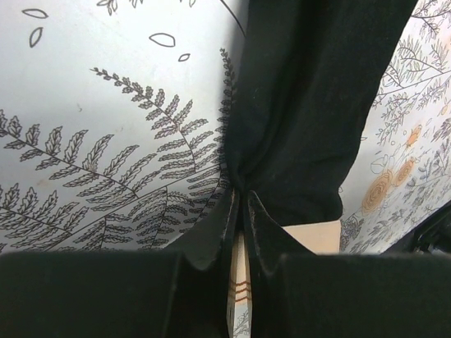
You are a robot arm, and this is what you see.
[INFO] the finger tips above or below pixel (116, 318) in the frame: above
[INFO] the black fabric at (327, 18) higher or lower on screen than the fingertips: higher
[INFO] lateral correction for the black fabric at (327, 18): right
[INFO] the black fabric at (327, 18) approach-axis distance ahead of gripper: 31 millimetres
